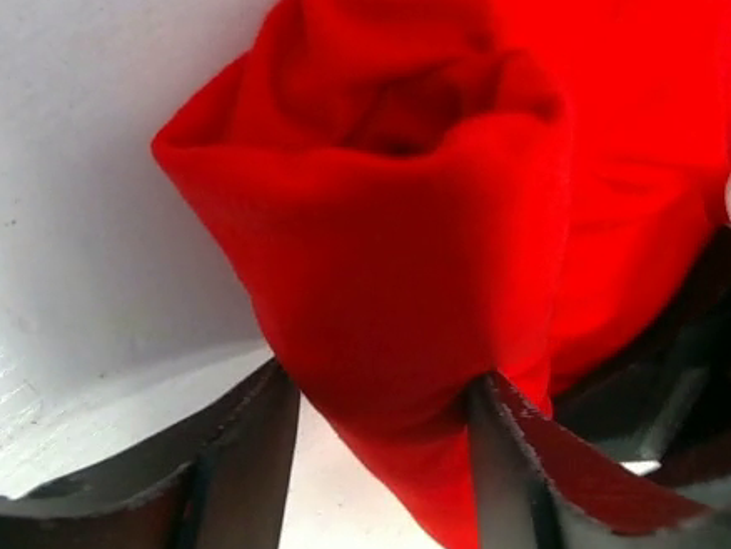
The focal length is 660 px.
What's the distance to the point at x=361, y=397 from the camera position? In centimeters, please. Somewhere near 14 cm.
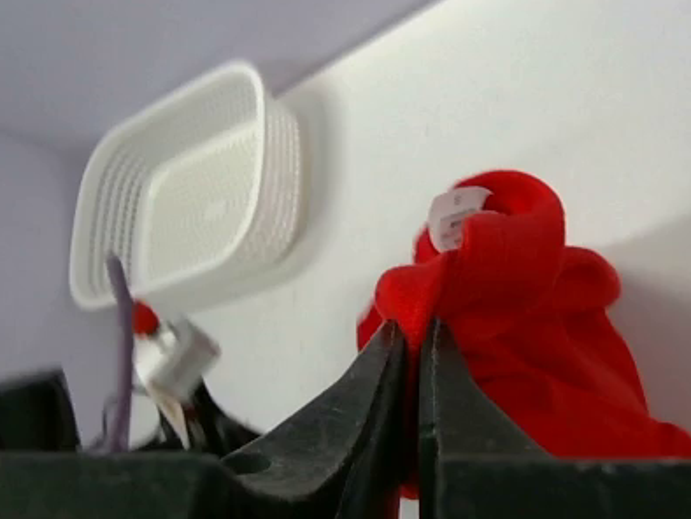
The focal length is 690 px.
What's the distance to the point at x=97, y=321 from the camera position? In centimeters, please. Somewhere near 94 cm.
